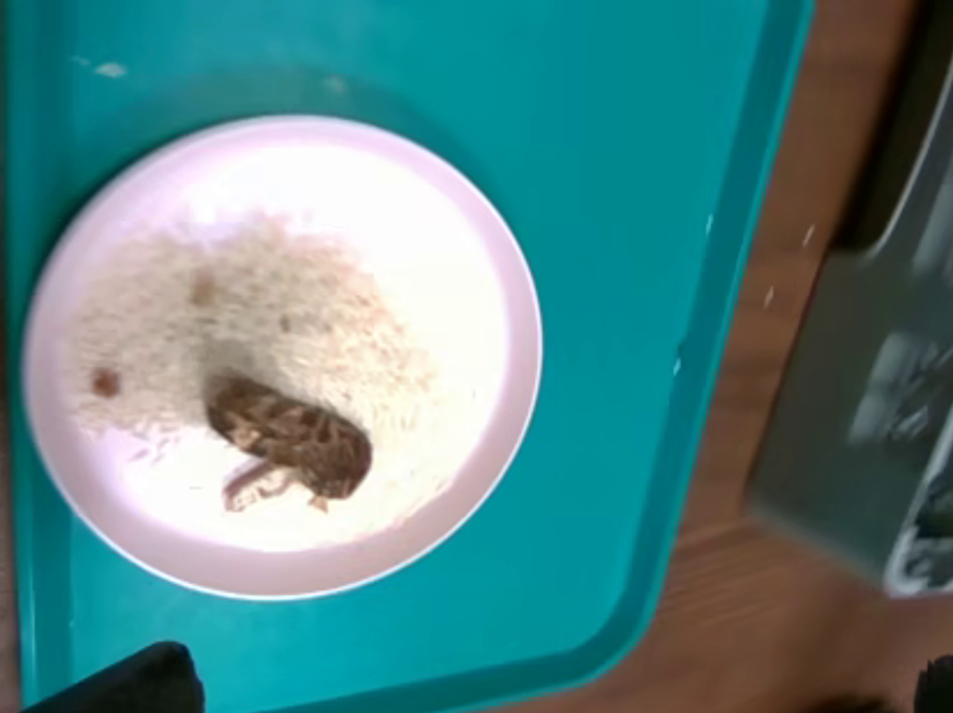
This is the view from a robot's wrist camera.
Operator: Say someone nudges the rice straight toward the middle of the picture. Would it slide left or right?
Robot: Right.
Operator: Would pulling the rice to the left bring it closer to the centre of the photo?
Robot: No.
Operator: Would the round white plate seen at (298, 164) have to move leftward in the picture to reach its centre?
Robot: No.
